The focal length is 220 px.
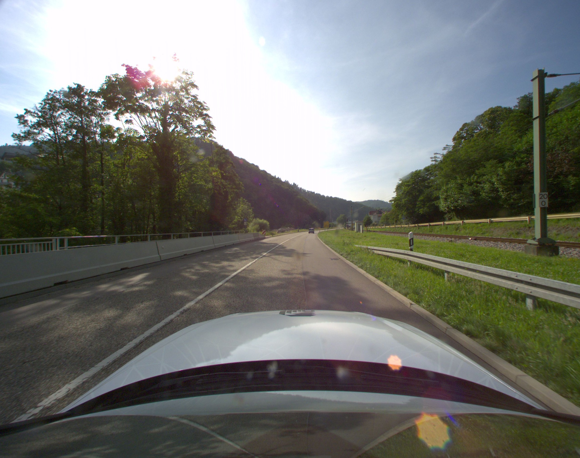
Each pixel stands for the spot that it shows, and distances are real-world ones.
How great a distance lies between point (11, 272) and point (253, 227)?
1756 inches

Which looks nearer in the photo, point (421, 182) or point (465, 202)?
point (465, 202)

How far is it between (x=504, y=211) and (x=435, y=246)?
1976 centimetres

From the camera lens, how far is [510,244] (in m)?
12.7

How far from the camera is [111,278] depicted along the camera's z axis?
694cm

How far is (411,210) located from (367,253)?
4516cm

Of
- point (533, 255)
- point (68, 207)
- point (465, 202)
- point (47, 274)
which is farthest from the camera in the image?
point (465, 202)

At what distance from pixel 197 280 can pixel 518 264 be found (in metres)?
10.4

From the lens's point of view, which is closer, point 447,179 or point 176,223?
point 176,223

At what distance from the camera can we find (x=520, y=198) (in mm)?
22549

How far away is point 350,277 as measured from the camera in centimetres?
676

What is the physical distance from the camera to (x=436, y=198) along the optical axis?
42651mm

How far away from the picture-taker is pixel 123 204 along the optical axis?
21.8 metres

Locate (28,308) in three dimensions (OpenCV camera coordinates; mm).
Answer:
(-5358, 1609, 4376)

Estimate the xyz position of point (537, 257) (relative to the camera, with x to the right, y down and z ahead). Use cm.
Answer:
(896, 106, 799)

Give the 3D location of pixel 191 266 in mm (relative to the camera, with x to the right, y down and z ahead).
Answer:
(-4386, 1622, 9298)

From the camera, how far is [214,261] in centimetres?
1053

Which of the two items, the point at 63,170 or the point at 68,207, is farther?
the point at 68,207

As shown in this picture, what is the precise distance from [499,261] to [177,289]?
10608 millimetres

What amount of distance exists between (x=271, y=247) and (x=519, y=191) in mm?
28867

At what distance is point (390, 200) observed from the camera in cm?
5133

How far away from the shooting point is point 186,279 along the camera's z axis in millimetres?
6782

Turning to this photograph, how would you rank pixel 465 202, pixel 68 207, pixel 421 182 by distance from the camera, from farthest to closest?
pixel 421 182, pixel 465 202, pixel 68 207
